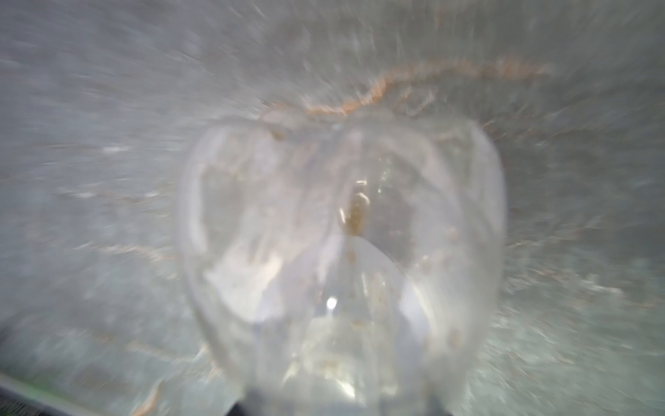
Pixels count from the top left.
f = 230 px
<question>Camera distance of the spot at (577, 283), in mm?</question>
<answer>The camera is 137mm from the spot at (577, 283).</answer>
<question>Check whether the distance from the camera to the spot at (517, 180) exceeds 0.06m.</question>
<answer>Yes</answer>
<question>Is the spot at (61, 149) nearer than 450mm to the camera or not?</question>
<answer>Yes</answer>
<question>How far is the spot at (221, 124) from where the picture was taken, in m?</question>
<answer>0.161m, roughly.</answer>
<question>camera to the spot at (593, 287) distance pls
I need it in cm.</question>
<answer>The depth is 13.6cm.</answer>
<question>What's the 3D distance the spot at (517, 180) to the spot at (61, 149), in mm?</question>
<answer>My estimate is 323mm.</answer>
